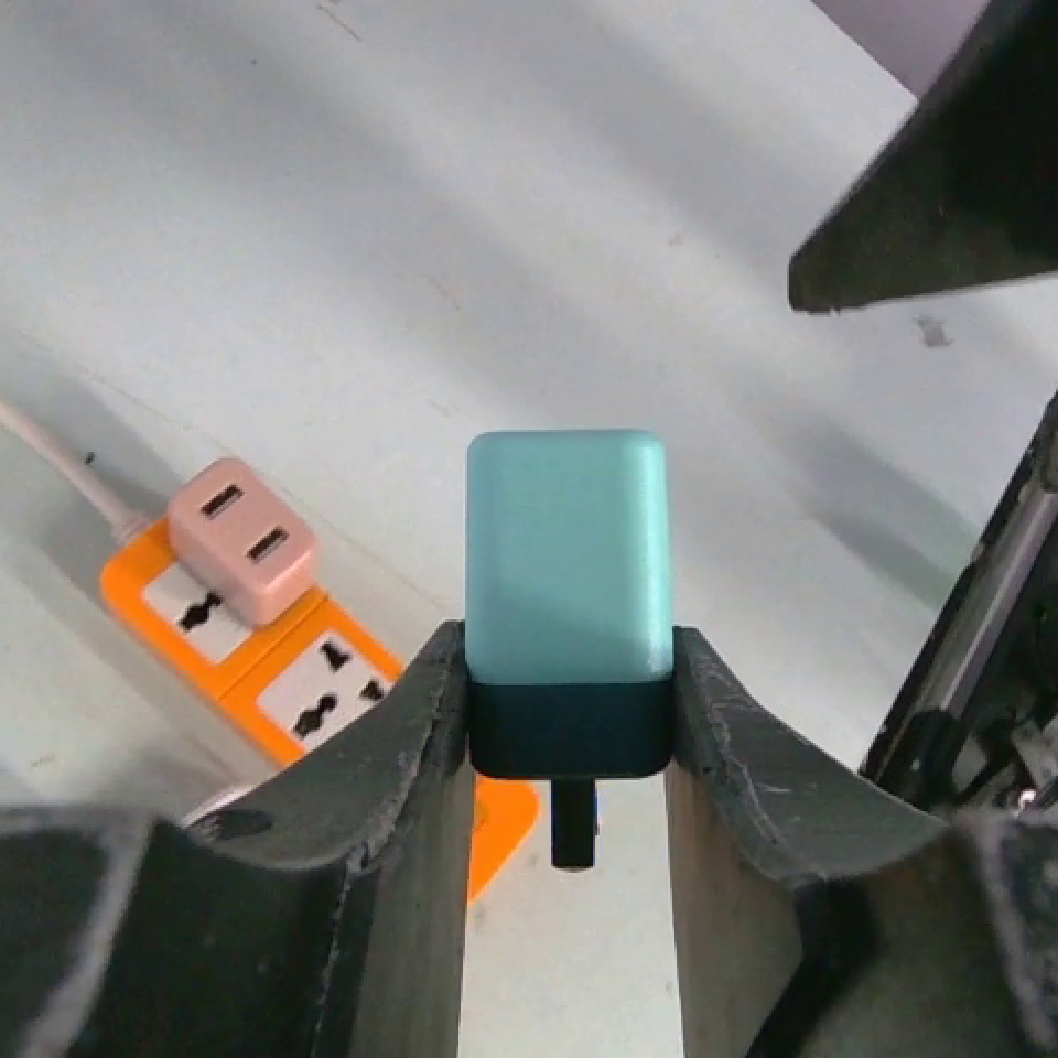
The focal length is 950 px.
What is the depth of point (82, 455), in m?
0.333
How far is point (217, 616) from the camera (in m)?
0.301
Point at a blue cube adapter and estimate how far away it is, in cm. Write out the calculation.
Location: (569, 649)
Opposite edges: (569, 433), (569, 779)
Size in the image = 779 - 433 = 346 px
True size ~ 4.4 cm
Depth = focal length * true size / size in the image = 950 * 4.4 / 346 = 12.1 cm
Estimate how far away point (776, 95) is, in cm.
51.6
